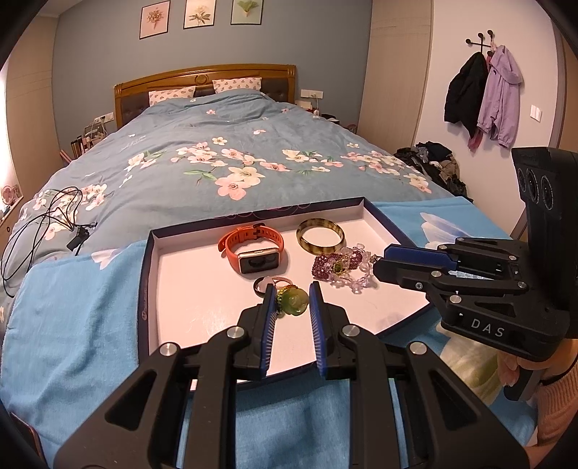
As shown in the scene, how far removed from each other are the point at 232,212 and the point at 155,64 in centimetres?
213.1

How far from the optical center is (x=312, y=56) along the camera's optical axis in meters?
1.755

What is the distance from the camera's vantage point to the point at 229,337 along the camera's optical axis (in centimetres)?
7.6

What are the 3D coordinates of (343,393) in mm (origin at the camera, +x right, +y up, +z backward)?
(41, -129, -140)

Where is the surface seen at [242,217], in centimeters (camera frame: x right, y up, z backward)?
(-5.9, 1.9, -26.6)

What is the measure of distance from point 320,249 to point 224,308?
12.7 cm

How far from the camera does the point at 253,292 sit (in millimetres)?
214

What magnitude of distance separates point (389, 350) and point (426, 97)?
212.2 cm

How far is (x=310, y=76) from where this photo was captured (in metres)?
1.906

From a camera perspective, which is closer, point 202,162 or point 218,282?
point 218,282

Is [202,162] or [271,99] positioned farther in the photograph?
[271,99]

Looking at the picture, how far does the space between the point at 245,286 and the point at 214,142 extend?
2.330 feet

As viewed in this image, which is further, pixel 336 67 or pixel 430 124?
pixel 336 67

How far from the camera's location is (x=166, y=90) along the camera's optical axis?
146.1 centimetres

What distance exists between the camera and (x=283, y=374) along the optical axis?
0.427ft

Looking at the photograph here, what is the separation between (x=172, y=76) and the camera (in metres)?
1.434

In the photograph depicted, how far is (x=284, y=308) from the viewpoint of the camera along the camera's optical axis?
119 mm
